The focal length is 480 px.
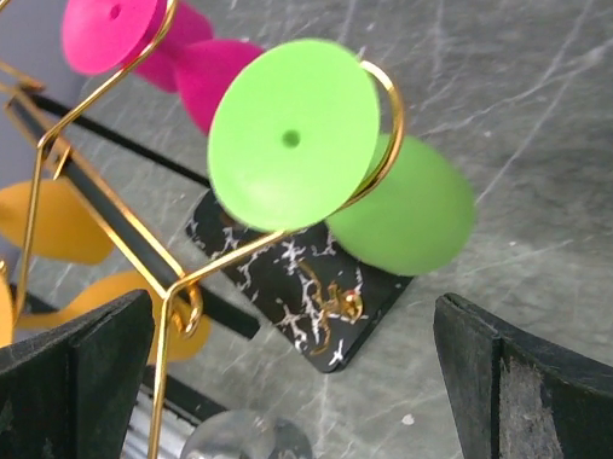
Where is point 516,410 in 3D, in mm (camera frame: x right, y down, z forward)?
(39, 34, 87)

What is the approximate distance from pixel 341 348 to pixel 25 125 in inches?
12.24

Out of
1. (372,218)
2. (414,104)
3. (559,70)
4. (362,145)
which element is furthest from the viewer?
(414,104)

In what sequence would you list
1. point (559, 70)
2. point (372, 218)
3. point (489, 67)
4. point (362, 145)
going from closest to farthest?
point (362, 145) < point (372, 218) < point (559, 70) < point (489, 67)

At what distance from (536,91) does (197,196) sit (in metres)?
0.399

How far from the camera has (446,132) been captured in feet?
1.533

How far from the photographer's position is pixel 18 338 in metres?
0.282

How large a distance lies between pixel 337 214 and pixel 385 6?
0.388 m

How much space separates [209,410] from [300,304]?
17.8 centimetres

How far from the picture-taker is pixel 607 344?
360 millimetres

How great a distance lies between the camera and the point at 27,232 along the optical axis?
0.932 ft

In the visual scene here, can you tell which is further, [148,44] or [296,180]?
[148,44]

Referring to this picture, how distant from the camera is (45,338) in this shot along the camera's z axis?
10.3 centimetres

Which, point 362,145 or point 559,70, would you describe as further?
point 559,70

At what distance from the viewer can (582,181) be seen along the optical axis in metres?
0.398

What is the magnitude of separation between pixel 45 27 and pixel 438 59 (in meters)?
0.634

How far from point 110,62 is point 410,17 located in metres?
0.376

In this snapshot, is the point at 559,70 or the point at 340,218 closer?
the point at 340,218

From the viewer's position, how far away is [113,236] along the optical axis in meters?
0.248

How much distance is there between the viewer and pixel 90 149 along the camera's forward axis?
74.5 centimetres

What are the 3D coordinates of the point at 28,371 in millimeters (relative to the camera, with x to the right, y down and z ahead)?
(-51, 26, 86)

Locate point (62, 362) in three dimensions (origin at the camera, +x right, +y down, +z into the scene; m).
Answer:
(-0.050, 0.027, 0.097)

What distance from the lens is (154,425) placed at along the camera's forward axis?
8.32 inches
